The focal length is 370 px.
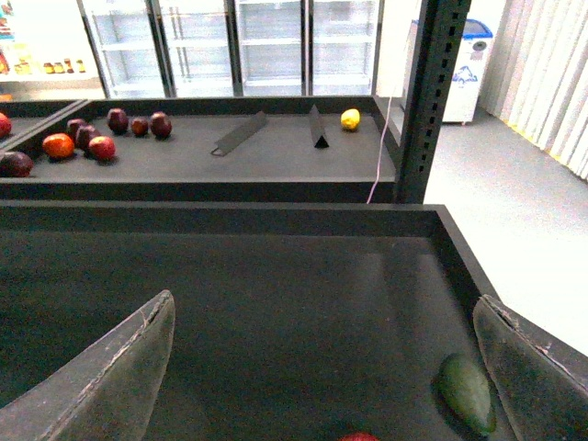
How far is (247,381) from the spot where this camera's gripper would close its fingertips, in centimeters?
47.3

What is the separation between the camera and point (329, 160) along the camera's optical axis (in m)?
1.13

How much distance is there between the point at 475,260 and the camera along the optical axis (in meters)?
0.64

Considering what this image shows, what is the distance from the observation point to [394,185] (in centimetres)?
86.3

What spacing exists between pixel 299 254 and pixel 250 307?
0.17m

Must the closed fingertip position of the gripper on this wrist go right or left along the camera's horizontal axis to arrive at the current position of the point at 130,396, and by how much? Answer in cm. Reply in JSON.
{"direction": "left", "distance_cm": 4.3}

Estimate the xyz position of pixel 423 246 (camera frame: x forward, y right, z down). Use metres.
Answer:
(0.781, 0.276, 0.047)

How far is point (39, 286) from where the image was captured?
0.69m

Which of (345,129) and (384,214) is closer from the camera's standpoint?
(384,214)

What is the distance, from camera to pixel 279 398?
49.9cm

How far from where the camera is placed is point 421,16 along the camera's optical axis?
640 mm

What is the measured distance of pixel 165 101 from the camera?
60.68 inches

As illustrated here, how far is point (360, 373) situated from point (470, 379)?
0.15 m

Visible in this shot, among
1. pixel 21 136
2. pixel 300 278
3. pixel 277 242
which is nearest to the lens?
pixel 300 278

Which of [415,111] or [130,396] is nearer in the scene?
[130,396]

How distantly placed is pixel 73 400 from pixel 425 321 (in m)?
0.62

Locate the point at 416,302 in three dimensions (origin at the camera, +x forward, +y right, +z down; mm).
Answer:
(646, 217, 138)

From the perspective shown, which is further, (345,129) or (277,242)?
(345,129)

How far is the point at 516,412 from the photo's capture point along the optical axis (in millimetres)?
84

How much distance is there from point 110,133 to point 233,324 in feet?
3.66

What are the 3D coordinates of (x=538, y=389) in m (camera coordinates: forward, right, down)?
(0.077, 0.052, 0.035)

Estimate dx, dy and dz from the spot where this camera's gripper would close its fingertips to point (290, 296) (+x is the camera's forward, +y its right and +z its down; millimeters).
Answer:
(562, -13, 107)

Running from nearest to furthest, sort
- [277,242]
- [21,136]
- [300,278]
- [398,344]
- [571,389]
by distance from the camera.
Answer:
[571,389] → [398,344] → [300,278] → [277,242] → [21,136]

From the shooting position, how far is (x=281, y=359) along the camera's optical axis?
55.1 cm

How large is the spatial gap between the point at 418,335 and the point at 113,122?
131.4 cm

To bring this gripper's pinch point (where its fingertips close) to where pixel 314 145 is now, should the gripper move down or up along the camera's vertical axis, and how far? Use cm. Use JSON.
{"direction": "up", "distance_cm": 29.0}

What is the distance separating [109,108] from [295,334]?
140.6 cm
